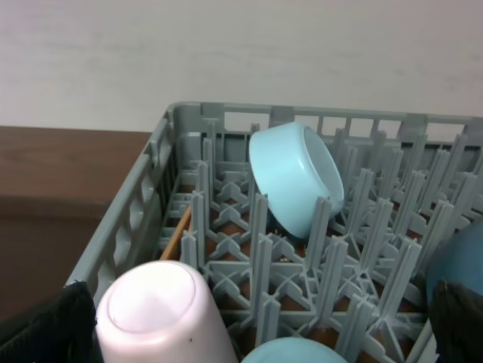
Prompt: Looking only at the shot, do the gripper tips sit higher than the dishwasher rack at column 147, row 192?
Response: No.

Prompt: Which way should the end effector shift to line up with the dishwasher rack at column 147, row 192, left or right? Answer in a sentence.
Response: Measured against the claw, the dishwasher rack at column 147, row 192 lies left.

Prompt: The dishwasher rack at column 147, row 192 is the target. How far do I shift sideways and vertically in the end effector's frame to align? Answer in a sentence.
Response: In the gripper's frame, pointing the fingers straight at the dishwasher rack at column 147, row 192 calls for a shift of 101 millimeters left and 67 millimeters down.

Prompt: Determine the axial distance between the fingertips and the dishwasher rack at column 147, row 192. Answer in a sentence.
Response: The approach-axis offset between the TCP and the dishwasher rack at column 147, row 192 is 215 millimeters.

